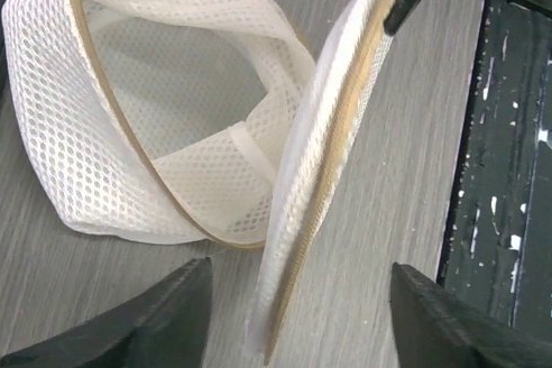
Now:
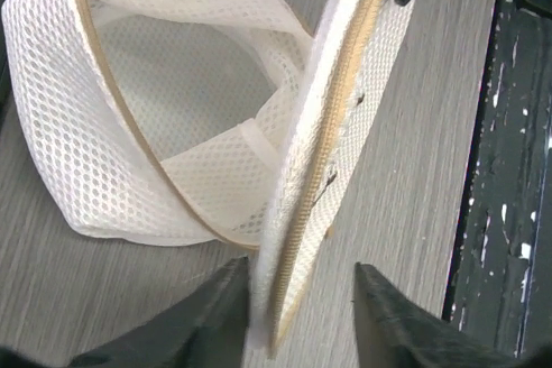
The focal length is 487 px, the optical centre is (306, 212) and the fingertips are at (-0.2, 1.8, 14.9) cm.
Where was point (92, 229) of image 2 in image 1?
[85, 225]
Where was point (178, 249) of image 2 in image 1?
[169, 247]
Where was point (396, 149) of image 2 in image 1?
[386, 142]
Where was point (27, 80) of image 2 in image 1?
[23, 80]
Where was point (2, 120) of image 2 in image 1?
out of view
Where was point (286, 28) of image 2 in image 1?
[278, 34]
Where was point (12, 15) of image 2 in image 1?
[11, 16]
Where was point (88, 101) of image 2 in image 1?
[82, 102]
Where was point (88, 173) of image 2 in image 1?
[81, 171]
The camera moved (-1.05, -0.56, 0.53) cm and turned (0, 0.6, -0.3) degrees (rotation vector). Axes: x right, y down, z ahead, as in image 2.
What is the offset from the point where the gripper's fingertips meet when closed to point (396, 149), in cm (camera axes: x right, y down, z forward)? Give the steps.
Same point in image 1: (386, 142)
Lens distortion: small
Corrected for the turn = (386, 142) rotated by (0, -0.6, 0.3) degrees = (381, 143)
Parallax in x = 381 - 396 = -15 px
Pixels from centre = 381 - 306 = 75 px
Depth = (focal length * move right - pixels from centre * move ahead) / parallax = (487 * (-1.05) - 75 * 0.53) / (-15) = (-511.35 - 39.75) / (-15) = -551.1 / (-15) = 36.7 cm
Right of the camera = (x - centre x) * depth / focal length = (396 - 306) * 36.7 / 487 = 6.8 cm
Down from the camera = (y - centre y) * depth / focal length = (149 - 212) * 36.7 / 487 = -4.7 cm
Offset = (right, down, depth) - fingertips = (6.8, -4.7, 36.7) - (-0.2, 1.8, 14.9) = (7.0, -6.5, 21.8) cm
Between the fingers? no
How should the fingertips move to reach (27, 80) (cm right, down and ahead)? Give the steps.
Same point in image 1: (23, 80)
Lens distortion: too large to triangulate
Depth ≈ 21.9 cm
Right of the camera ≈ -12.7 cm
Down from the camera ≈ -6.0 cm
Offset = (right, down, depth) - fingertips = (-12.7, -6.0, 21.9) - (-0.2, 1.8, 14.9) = (-12.5, -7.8, 7.0) cm
Between the fingers? no
